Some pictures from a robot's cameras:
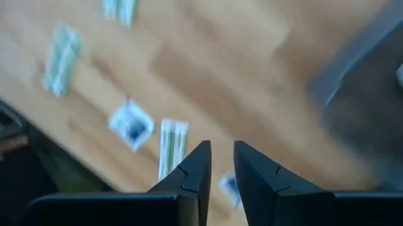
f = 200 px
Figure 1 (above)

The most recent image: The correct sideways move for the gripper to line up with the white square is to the left.
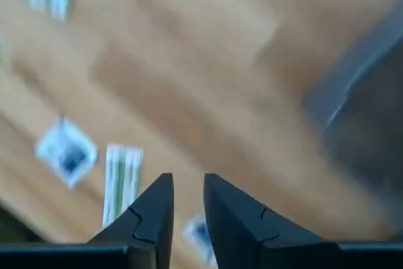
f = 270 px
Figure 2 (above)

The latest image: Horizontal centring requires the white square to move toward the right.
